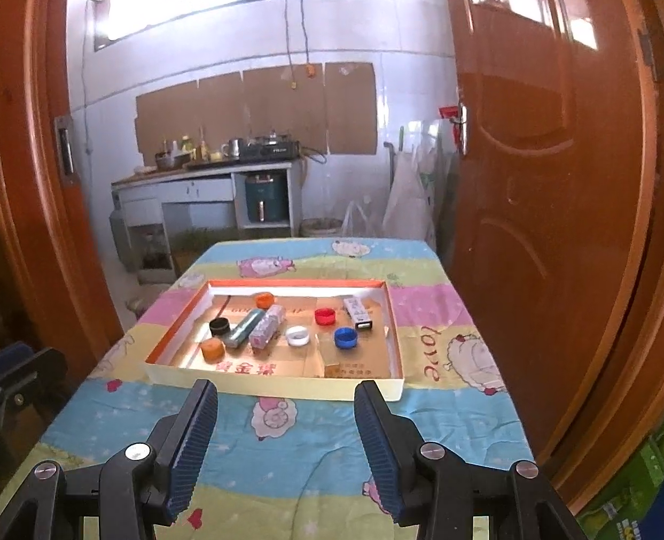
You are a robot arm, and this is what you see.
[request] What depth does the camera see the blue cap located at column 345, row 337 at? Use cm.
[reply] 42.3 centimeters
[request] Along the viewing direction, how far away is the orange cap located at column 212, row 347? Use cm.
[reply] 39.8 centimeters
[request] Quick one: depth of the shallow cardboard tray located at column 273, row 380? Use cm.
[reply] 32.5 centimeters
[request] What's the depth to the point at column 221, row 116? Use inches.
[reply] 82.6 inches
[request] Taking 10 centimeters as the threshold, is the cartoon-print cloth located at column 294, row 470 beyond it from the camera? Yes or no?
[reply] yes
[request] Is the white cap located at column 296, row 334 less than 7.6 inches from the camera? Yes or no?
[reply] no
